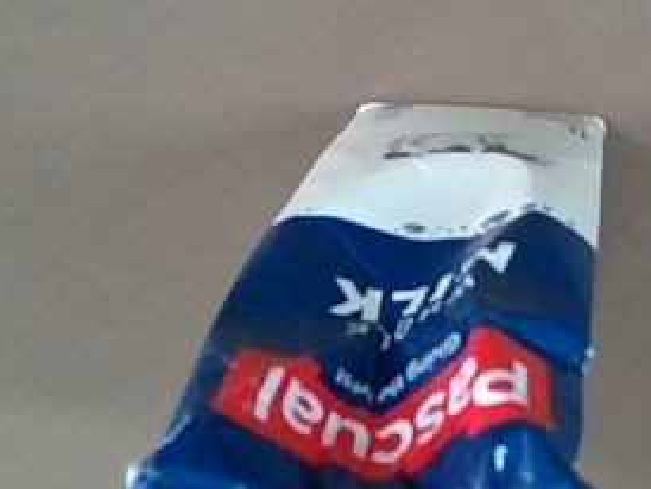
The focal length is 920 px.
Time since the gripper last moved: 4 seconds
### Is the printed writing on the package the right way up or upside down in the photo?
Upside down

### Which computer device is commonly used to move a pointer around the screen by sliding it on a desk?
A mouse

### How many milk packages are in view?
Just one

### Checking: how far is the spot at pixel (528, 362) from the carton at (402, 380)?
approx. 0.018 m

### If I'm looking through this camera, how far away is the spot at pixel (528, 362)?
approx. 0.124 m

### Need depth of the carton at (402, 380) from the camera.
approx. 0.130 m

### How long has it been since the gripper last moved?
4 seconds

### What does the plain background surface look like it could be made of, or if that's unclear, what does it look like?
Its material is unclear, but it looks like a smooth, plain grey-brown surface.

